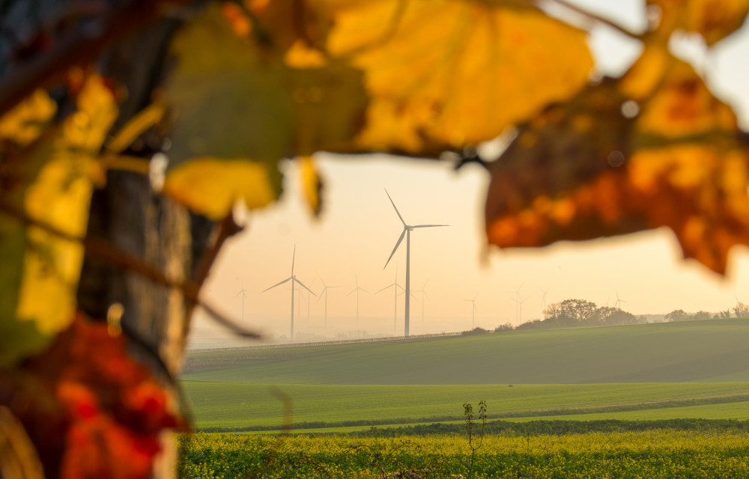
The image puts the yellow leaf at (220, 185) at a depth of 41.3 cm.
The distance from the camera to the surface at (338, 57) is 45.5 cm.
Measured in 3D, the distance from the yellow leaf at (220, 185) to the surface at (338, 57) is 10.1 cm.
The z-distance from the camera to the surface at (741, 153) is 44.7 cm.
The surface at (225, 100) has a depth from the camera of 42.0 cm.
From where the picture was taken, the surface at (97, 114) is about 45.3 cm away.
